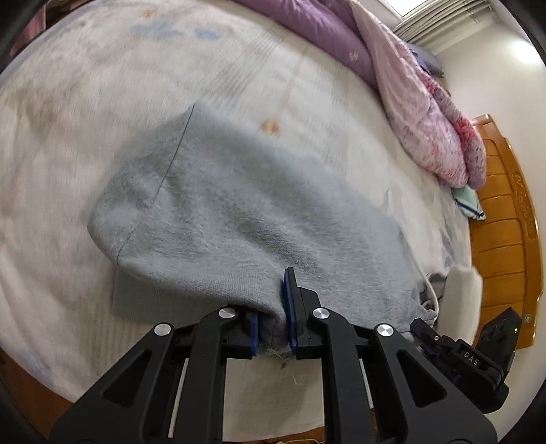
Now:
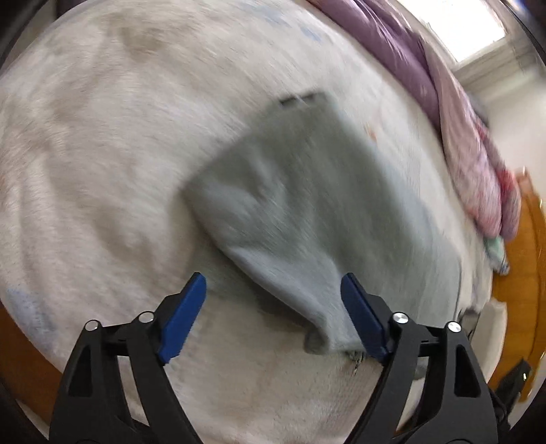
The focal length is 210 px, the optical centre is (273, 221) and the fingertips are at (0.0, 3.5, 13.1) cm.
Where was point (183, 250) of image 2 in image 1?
[106, 290]
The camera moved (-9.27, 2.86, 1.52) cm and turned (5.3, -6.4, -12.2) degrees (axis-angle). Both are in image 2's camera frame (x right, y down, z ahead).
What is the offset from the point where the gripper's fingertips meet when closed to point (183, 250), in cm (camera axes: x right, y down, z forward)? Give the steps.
Same point in image 1: (106, 290)
Lens distortion: too large to triangulate
Depth ≈ 14.0 cm
Right of the camera ≈ -6.5 cm
Down from the camera ≈ 2.0 cm
From the fingertips = (right, down, depth) − fingertips = (-6.5, 2.0, 14.0) − (0.0, 3.5, 13.1) = (-6.5, -1.5, 0.9) cm
Is that point where the fingertips would close? no
